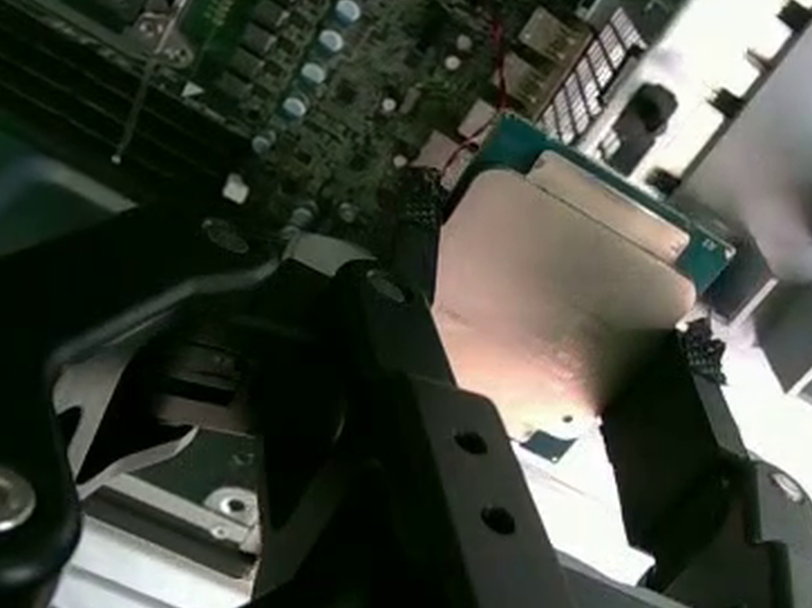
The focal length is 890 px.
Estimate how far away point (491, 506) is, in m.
0.079
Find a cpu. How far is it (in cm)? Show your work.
Position in the image: (569, 287)
Opposite edges: (443, 222), (644, 356)
Span in pixels = √((644 − 443)² + (356 − 222)²) = 242 px
True span ≈ 4.1 cm
Distance from the camera = focal length × true span / span in pixels = 890 × 4.1 / 242 = 15.1 cm
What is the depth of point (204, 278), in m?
0.097
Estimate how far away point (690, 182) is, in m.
0.366
